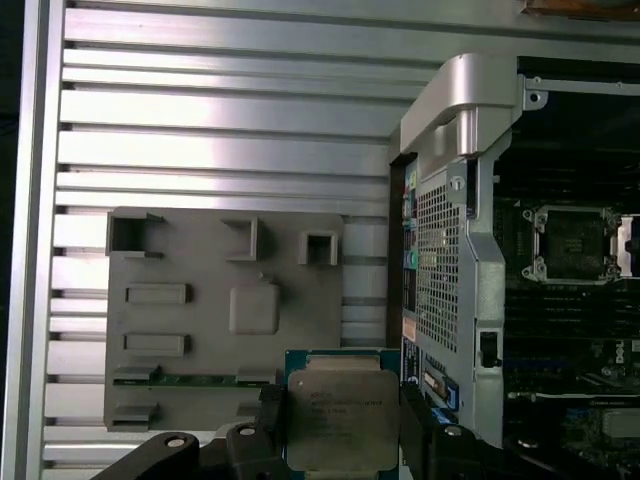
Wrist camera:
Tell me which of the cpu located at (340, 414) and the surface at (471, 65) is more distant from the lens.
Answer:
The surface at (471, 65).
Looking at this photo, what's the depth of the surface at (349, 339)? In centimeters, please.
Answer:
38.6 cm.
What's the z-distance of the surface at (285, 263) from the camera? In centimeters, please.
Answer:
37.8 cm.
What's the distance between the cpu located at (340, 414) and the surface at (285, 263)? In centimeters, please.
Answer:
23.7 cm.
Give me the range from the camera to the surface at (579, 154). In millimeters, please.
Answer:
380 mm.
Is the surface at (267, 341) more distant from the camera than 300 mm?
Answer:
Yes.
